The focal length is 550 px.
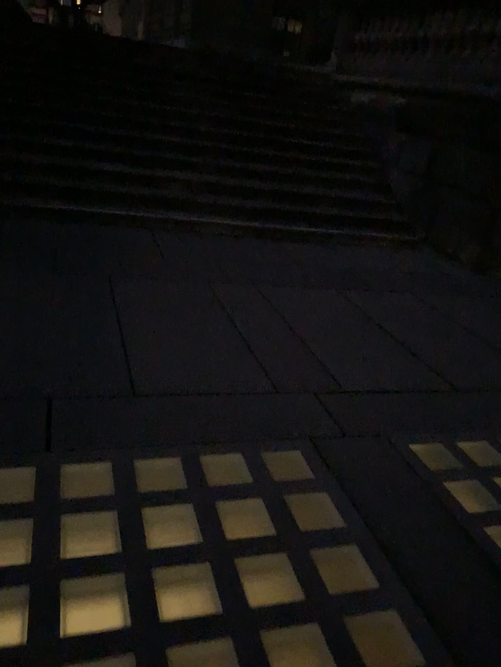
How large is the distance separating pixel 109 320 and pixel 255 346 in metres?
0.88

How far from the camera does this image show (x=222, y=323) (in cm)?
354

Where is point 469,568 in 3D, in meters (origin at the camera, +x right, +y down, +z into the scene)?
(0.77, 0.85, 1.94)

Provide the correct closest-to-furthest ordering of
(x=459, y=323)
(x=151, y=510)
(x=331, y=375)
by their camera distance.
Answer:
(x=151, y=510)
(x=331, y=375)
(x=459, y=323)

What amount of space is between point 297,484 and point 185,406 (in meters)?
0.67

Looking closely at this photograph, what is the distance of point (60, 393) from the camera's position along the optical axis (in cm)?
251

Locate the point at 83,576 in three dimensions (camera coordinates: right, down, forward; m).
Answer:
(-0.50, 0.75, 1.65)

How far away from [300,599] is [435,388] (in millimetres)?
1816

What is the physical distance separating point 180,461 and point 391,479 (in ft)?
2.92

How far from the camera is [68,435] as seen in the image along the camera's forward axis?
225 centimetres

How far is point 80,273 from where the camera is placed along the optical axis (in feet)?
12.9

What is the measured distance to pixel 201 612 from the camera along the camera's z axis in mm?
1608

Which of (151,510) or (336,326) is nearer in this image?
(151,510)

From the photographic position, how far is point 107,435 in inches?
90.2

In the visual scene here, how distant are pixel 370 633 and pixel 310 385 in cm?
147

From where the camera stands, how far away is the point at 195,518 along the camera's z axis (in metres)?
1.95

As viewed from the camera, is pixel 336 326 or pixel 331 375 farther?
pixel 336 326

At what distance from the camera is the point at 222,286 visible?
4.17 meters

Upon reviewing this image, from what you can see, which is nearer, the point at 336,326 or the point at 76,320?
the point at 76,320

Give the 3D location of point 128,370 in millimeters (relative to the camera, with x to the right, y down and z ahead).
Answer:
(-616, 222, 2793)

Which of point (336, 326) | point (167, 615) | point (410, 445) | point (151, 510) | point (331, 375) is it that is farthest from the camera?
point (336, 326)

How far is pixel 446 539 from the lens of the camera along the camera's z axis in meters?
2.06

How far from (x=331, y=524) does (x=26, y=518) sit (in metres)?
1.06
